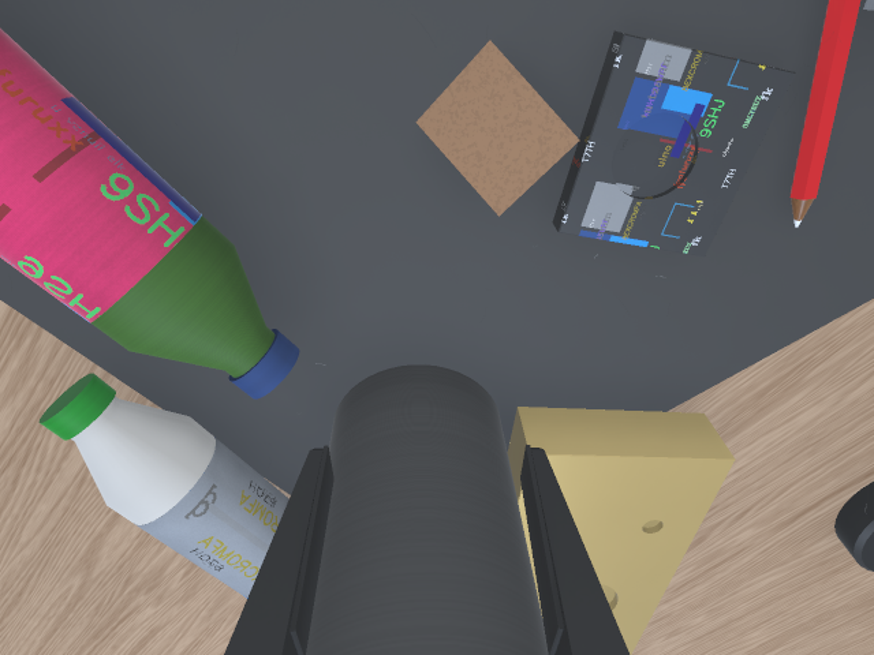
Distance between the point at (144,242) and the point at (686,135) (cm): 21.0
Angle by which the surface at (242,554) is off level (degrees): 26
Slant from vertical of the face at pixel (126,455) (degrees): 49
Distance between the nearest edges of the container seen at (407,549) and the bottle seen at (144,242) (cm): 4.5
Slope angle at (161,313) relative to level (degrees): 17
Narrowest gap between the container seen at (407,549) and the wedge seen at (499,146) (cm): 9.5
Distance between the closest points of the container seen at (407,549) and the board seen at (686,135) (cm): 9.3
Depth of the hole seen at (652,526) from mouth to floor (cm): 0.4
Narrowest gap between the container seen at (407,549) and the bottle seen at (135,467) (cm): 3.3
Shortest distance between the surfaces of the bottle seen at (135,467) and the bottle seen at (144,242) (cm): 4.1
